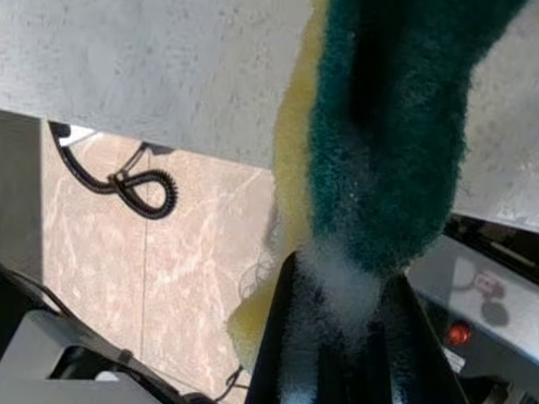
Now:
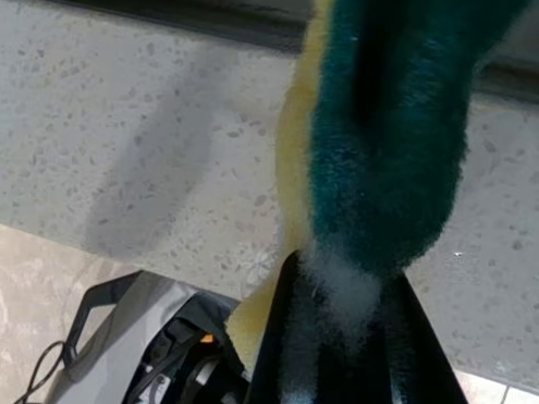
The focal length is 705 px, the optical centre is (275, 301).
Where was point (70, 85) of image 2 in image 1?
[258, 34]
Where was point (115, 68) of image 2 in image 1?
[292, 14]
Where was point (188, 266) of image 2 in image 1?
hidden
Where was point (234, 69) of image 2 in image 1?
out of view
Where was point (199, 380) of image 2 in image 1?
hidden
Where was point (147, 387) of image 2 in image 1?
hidden
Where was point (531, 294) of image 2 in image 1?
out of view
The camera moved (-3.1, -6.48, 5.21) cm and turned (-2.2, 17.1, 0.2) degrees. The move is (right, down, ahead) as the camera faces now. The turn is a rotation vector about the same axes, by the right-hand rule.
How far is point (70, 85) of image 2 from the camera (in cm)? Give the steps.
In image 1: (258, 34)
Lens distortion: small
Corrected for the turn = (258, 34) rotated by (2.2, -17.1, -0.2) degrees = (36, -13)
Disparity in y = -13 - 85 = -98 px
Pixels from centre = -13 - 301 = -314 px
Depth = (focal length × move down - pixels from centre × move ahead) / disparity = (705 × (-6.48) - (-314) × 5.21) / (-98) = (-4568.4 - (-1635.94)) / (-98) = -2932.46 / (-98) = 29.9 cm
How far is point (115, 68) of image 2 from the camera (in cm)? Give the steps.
In image 1: (292, 14)
Lens distortion: small
Corrected for the turn = (292, 14) rotated by (2.2, -17.1, -0.2) degrees = (74, -30)
Disparity in y = -30 - 68 = -98 px
Pixels from centre = -30 - 301 = -331 px
Depth = (focal length × move down - pixels from centre × move ahead) / disparity = (705 × (-6.48) - (-331) × 5.21) / (-98) = (-4568.4 - (-1724.51)) / (-98) = -2843.89 / (-98) = 29.0 cm
